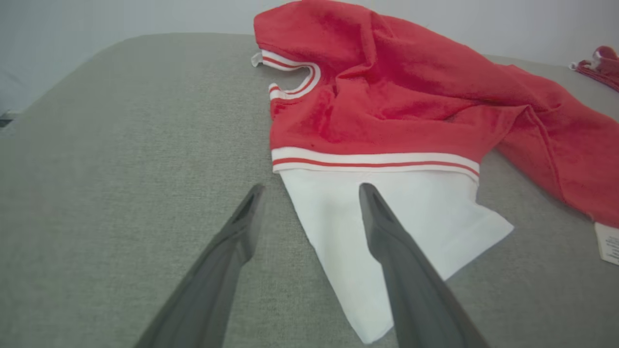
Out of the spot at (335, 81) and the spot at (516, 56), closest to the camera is the spot at (335, 81).
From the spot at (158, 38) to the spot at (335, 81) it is 319 millimeters.
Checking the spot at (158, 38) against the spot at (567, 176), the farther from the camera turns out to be the spot at (158, 38).
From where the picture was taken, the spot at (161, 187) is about 175 millimeters away.
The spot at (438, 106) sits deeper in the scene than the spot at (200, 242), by 70 millimeters.
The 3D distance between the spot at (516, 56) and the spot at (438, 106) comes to 634 millimeters.
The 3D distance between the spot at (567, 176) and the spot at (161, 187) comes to 344 millimeters.
